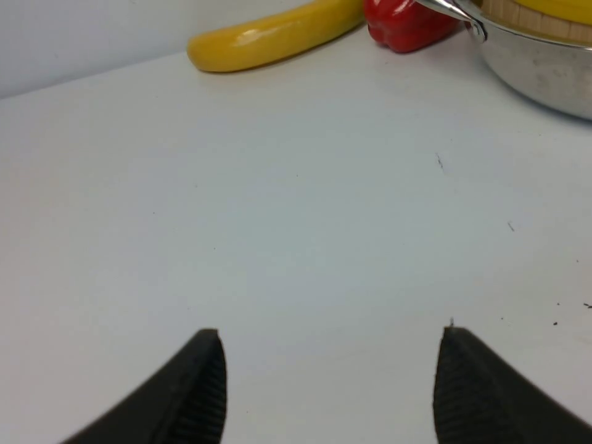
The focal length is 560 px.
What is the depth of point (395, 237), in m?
0.324
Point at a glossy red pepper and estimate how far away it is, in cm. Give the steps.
Position in the image: (407, 26)
Opposite edges: (367, 26), (455, 26)
Size in pixels = 455 - 367 = 88 px
Real size ~ 7.2 cm
Depth = focal length * real size / size in pixels = 560 * 7.2 / 88 = 45.8 cm
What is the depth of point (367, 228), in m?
0.333
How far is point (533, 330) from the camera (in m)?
0.266
